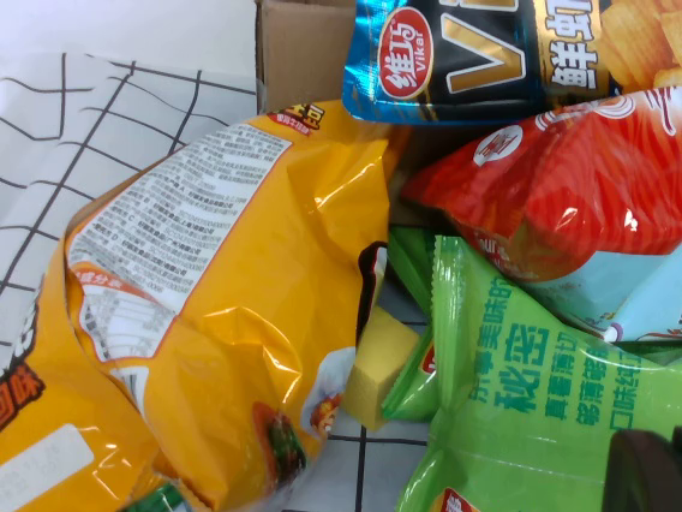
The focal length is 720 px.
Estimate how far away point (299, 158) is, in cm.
29.7
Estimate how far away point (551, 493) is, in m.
0.241
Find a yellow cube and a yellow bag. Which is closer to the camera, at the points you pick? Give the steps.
Yellow cube: at (378, 376), depth ≈ 31.2 cm
Yellow bag: at (204, 337), depth ≈ 22.8 cm
Depths: 22.8 < 31.2
Closer to the camera: yellow bag
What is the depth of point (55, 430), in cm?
25.0
